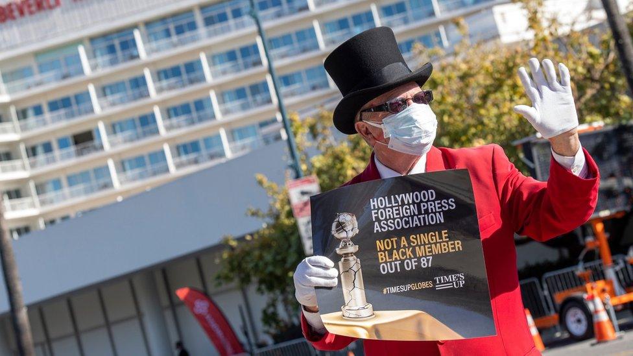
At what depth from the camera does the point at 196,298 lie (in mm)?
21812

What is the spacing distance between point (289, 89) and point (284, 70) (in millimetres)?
1506

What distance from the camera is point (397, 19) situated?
74438mm

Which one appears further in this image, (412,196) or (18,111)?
(18,111)

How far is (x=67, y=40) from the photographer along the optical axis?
73375mm

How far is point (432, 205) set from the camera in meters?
3.42

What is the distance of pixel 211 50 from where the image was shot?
73562 mm

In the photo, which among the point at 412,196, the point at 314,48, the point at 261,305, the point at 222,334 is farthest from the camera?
the point at 314,48

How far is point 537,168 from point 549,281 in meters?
4.76

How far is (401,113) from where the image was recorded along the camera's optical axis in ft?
11.9

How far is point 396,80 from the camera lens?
362 centimetres

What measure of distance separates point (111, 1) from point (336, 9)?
54.3ft

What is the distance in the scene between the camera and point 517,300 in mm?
3576

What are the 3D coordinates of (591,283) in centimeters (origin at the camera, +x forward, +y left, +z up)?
(1572, -436, -167)

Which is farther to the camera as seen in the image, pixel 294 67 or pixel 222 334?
pixel 294 67

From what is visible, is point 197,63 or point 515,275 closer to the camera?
point 515,275

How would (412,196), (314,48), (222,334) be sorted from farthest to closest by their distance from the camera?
1. (314,48)
2. (222,334)
3. (412,196)

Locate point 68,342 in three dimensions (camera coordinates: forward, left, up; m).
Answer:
(39.94, 9.97, -6.62)

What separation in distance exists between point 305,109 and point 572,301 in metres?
22.9

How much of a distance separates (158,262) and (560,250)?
502 inches

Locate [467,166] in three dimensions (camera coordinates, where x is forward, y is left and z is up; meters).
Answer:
(3.66, -0.56, 0.04)

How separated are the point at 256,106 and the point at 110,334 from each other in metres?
35.6

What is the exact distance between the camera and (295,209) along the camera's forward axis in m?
17.4
